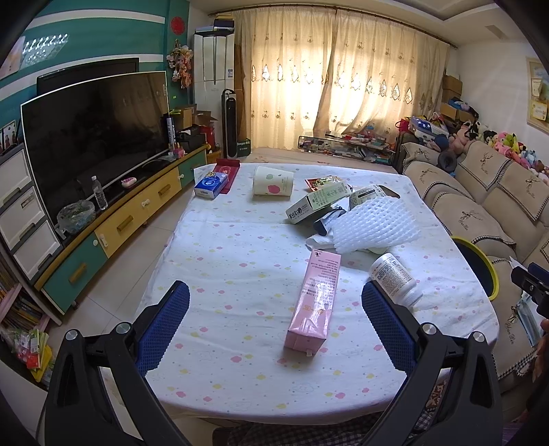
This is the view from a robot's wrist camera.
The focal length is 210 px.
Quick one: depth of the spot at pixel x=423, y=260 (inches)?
about 12 inches
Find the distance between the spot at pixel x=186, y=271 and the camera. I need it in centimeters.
about 29 centimeters
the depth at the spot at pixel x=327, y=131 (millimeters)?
about 2691 millimeters
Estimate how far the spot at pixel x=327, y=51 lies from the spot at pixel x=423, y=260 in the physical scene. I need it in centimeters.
about 291 centimeters
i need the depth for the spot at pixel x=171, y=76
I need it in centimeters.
about 170 centimeters
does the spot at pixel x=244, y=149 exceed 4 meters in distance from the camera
no
